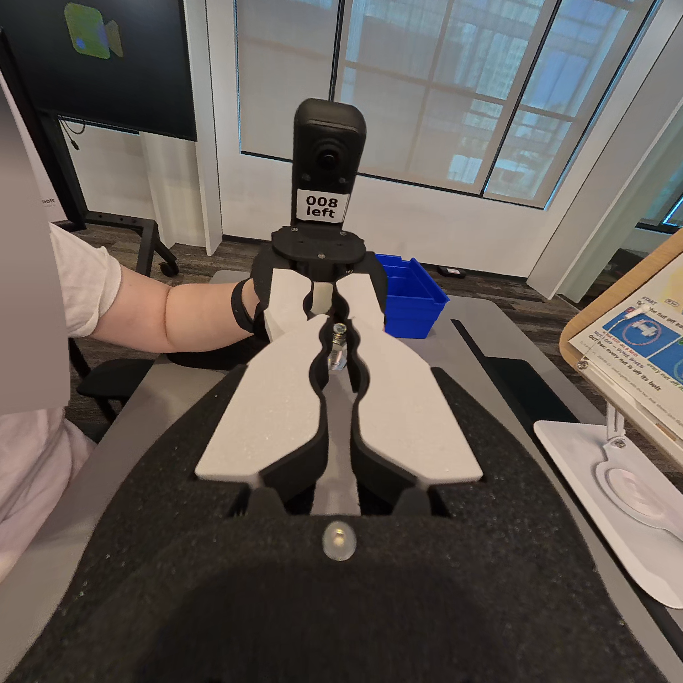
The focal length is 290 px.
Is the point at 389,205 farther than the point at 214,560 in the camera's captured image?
Yes

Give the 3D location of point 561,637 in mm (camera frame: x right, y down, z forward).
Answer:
(30, 41, 39)

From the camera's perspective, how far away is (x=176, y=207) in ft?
7.86

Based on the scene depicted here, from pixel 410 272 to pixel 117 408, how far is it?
1.22 metres

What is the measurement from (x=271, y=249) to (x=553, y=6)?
343.1 cm

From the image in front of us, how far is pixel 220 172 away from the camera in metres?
2.47

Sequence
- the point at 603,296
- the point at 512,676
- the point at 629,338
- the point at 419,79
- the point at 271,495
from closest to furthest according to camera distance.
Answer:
the point at 512,676 → the point at 271,495 → the point at 629,338 → the point at 603,296 → the point at 419,79

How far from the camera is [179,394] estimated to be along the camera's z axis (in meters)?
0.40

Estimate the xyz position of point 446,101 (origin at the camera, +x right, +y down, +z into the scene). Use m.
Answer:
(0.871, -1.991, 2.374)

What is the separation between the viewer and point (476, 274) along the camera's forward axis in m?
3.28

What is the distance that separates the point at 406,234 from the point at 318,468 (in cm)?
314.0

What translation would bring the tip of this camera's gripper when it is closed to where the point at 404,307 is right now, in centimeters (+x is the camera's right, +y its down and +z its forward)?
(12.1, -5.4, 39.8)

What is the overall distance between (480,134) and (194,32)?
7.447ft

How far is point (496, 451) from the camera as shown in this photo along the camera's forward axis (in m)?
0.07

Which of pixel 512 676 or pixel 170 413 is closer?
pixel 512 676

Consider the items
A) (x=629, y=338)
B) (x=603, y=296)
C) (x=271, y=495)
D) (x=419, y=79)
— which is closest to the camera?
(x=271, y=495)

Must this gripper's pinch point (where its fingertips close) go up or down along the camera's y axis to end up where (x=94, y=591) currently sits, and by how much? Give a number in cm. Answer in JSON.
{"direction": "down", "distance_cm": 5.0}

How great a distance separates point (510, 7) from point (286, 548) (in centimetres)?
342.2

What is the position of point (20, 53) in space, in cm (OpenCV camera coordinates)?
(-118.3, -106.3, 105.6)

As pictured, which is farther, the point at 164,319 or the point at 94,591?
the point at 164,319

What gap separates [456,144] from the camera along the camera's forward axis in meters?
2.56

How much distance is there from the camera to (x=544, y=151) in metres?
2.64

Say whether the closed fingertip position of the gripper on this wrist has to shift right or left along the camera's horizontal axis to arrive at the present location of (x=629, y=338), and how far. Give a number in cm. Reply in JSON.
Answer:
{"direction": "right", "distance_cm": 34.5}

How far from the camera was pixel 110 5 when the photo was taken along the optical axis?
1020 millimetres

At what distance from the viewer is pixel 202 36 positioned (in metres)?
1.91

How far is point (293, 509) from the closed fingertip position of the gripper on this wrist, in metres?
0.25

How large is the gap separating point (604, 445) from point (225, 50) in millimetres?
3012
